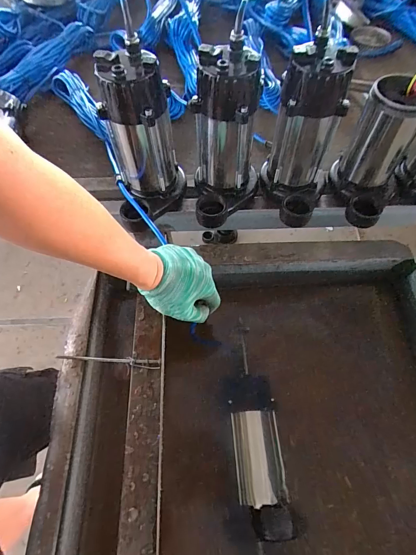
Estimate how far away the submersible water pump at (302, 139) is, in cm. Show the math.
Opposite edges: (326, 29), (280, 220)
Physical span ≈ 31.9 cm
Apparent span = √((326 - 280)² + (220 - 29)²) = 196 px
Focal length ≈ 310 px
Distance = focal length × physical span / apparent span = 310 × 31.9 / 196 = 50.5 cm
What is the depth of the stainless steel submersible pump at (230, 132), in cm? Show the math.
Opposite edges: (230, 36), (222, 225)
Physical span ≈ 30.7 cm
Apparent span = √((230 - 222)² + (225 - 36)²) = 189 px
Distance = focal length × physical span / apparent span = 310 × 30.7 / 189 = 50.4 cm
